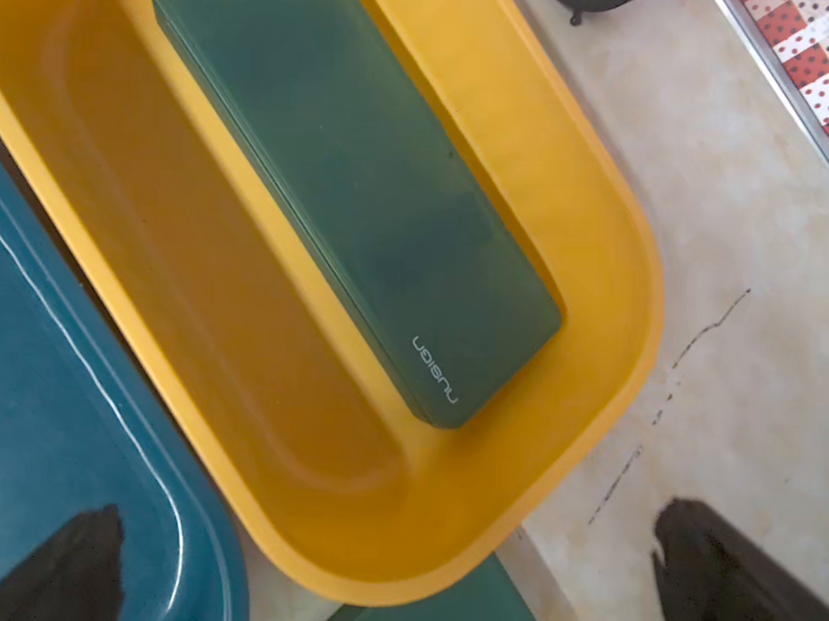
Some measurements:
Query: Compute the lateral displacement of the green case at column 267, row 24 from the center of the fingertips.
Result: Left by 0.047 m
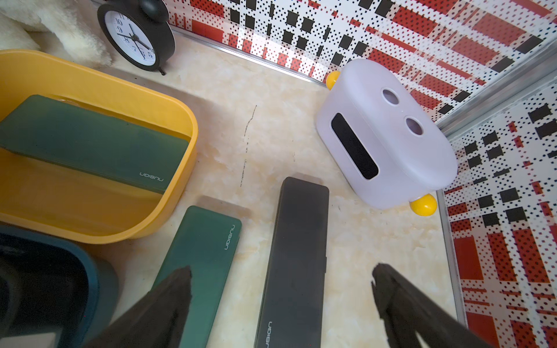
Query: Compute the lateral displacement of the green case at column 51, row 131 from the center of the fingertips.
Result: Left by 0.275 m
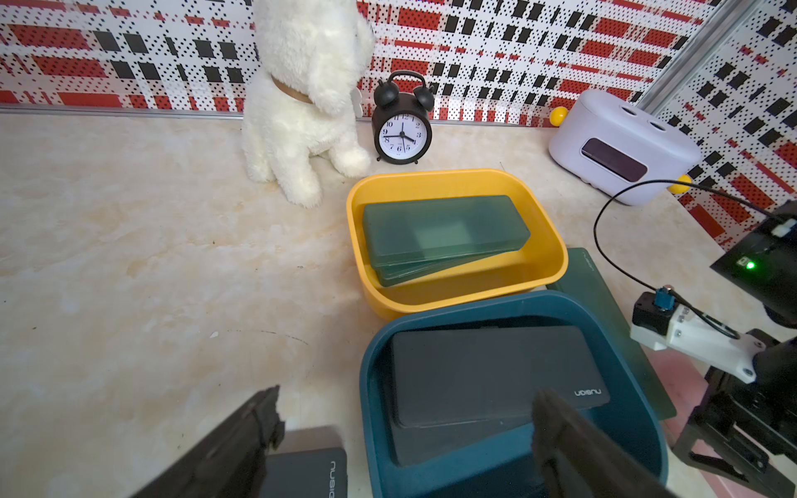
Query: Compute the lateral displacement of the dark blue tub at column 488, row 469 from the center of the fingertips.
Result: Right by 0.075 m
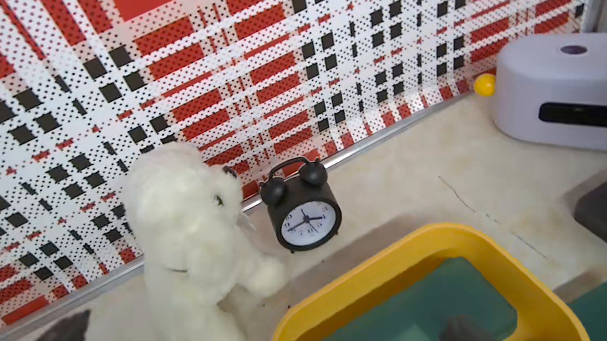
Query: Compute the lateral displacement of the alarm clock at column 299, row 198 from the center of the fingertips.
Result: Right by 0.048 m
